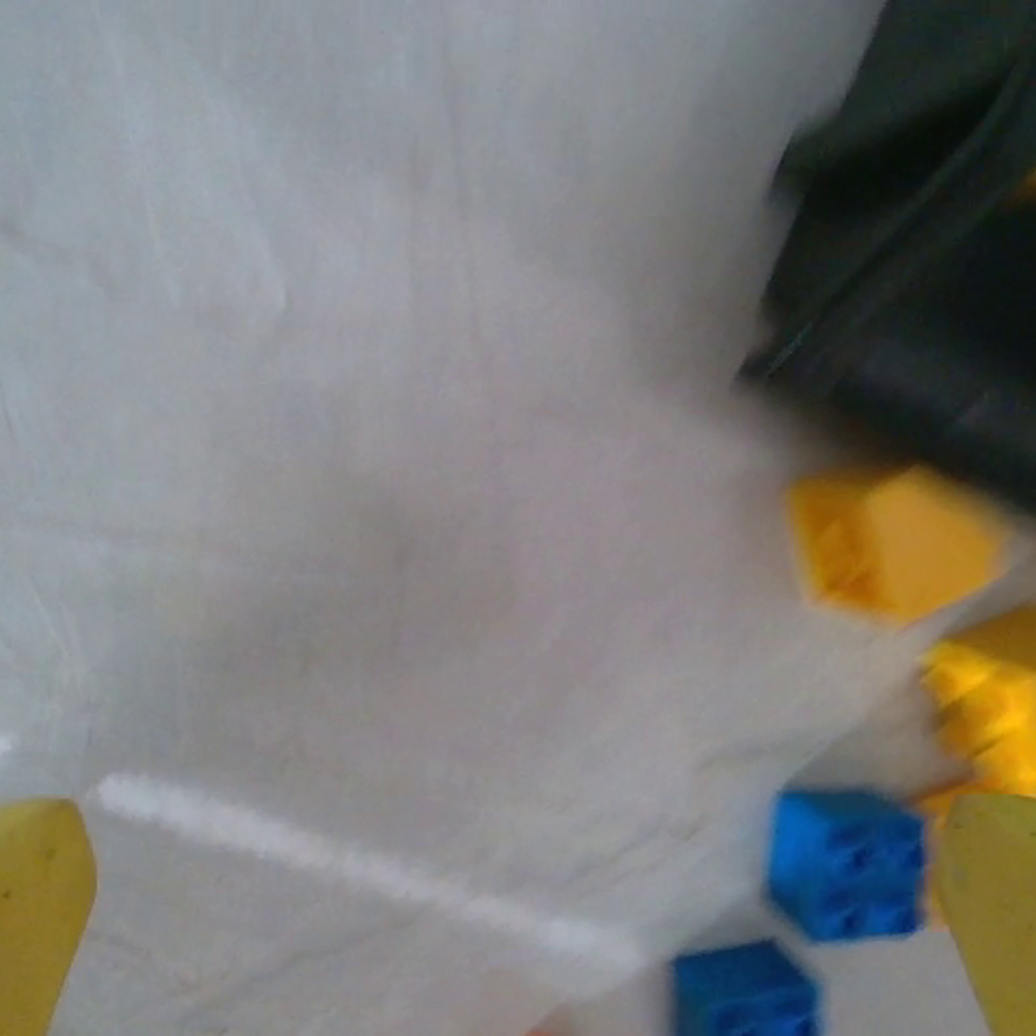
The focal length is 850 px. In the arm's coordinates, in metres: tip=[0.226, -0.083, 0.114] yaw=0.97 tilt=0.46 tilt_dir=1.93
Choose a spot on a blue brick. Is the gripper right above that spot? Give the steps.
Blue brick: at (741, 991)
Spot straight below the gripper: (384, 645)
Offset right in the picture ≈ 0.082 m
Offset up in the picture ≈ -0.087 m
Picture right, in the arm's axes = (cos(yaw), sin(yaw)) = (cos(0.97), sin(0.97)) = (0.565, 0.825)
Picture up, in the arm's axes = (-sin(yaw), cos(yaw)) = (-0.825, 0.565)
Move = offset right × picture right + offset up × picture up = 0.082 × (0.565, 0.825) + (-0.087) × (-0.825, 0.565) = (0.118, 0.018) m
Goal = tip + move = (0.226, -0.083) + (0.118, 0.018) = (0.344, -0.065) m
Length of the move = √(0.118² + 0.018²) = 0.119 m
Lined up (within 0.02 m)? 0.119 ≥ 0.02, so no
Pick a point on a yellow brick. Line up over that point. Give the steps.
Yellow brick: at (894, 544)
Spot straight below the gripper: (384, 645)
Offset right in the picture ≈ 0.106 m
Offset up in the picture ≈ 0.022 m
Picture right, in the arm's axes = (cos(yaw), sin(yaw)) = (cos(0.97), sin(0.97)) = (0.565, 0.825)
Picture up, in the arm's axes = (-sin(yaw), cos(yaw)) = (-0.825, 0.565)
Move = offset right × picture right + offset up × picture up = 0.106 × (0.565, 0.825) + 0.022 × (-0.825, 0.565) = (0.042, 0.100) m
Goal = tip + move = (0.226, -0.083) + (0.042, 0.100) = (0.268, 0.017) m
Length of the move = √(0.042² + 0.100²) = 0.108 m
Lined up before moving (within 0.02 m)? 0.108 ≥ 0.02, so no
